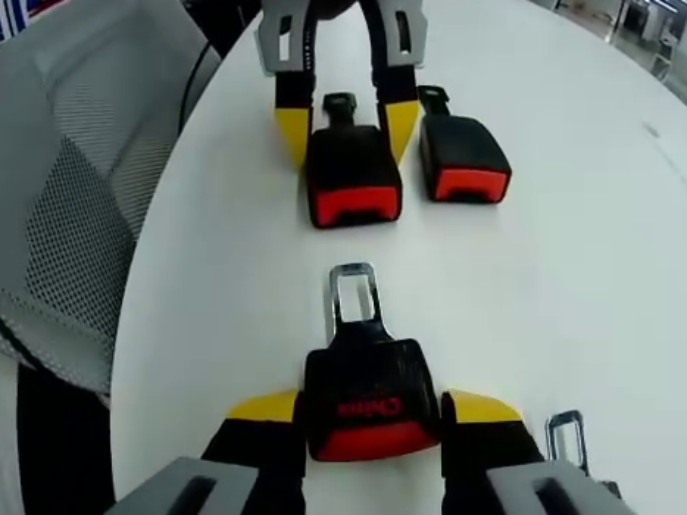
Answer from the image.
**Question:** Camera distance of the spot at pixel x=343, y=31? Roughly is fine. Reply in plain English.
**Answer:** The estimated depth of the spot at pixel x=343, y=31 from the camera is 41 centimeters.

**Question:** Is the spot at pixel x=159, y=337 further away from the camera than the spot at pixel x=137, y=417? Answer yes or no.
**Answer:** yes

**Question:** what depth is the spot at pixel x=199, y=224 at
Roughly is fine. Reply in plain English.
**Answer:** Measured from the camera, the spot at pixel x=199, y=224 is 18 centimeters away.

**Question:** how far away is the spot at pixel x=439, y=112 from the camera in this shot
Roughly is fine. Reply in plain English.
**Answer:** The spot at pixel x=439, y=112 sits 23 centimeters from the camera.

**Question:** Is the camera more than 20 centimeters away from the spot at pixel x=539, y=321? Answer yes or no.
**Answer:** no

